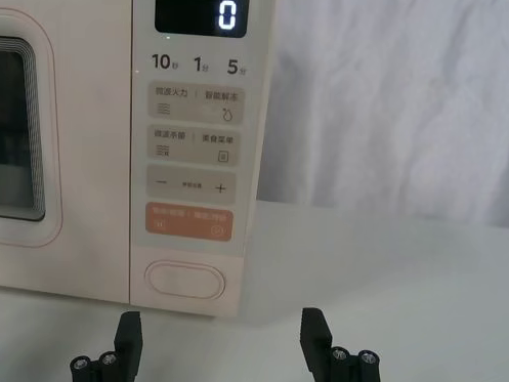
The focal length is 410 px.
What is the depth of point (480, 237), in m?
0.491
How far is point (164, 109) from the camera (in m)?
0.247
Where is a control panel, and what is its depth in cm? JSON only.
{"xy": [194, 123], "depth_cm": 24.7}
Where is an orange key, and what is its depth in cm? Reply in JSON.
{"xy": [189, 221], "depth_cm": 27.0}
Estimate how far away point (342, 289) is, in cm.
36.6
